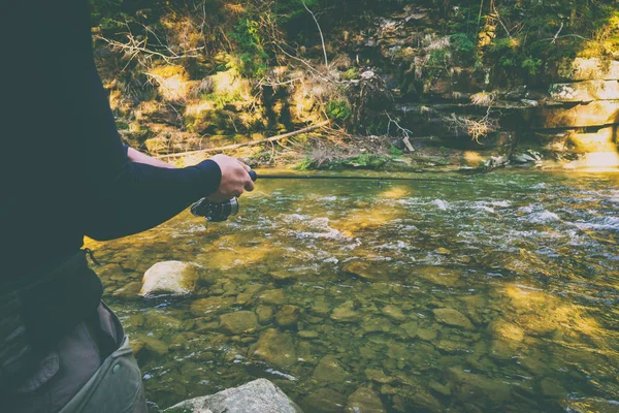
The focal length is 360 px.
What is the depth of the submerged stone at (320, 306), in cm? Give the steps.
Endpoints: (310, 308), (330, 308)
Actual size ≈ 17.9 cm
Size in pixels = 330 − 310 = 20 px
Distance = focal length × actual size ÷ size in pixels = 360 × 17.9 ÷ 20 = 322.2 cm
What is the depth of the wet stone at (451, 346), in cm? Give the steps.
Endpoints: (436, 344), (467, 349)
Actual size ≈ 24.1 cm
Size in pixels = √((467 − 436)² + (349 − 344)²) = 31 px
Distance = focal length × actual size ÷ size in pixels = 360 × 24.1 ÷ 31 = 279.9 cm
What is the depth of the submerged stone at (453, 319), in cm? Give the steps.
Endpoints: (433, 313), (470, 321)
Actual size ≈ 32.0 cm
Size in pixels = √((470 − 433)² + (321 − 313)²) = 38 px
Distance = focal length × actual size ÷ size in pixels = 360 × 32.0 ÷ 38 = 303.2 cm
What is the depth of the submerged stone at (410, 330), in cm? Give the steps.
Endpoints: (399, 327), (417, 327)
Actual size ≈ 14.7 cm
Size in pixels = 417 − 399 = 18 px
Distance = focal length × actual size ÷ size in pixels = 360 × 14.7 ÷ 18 = 294.0 cm
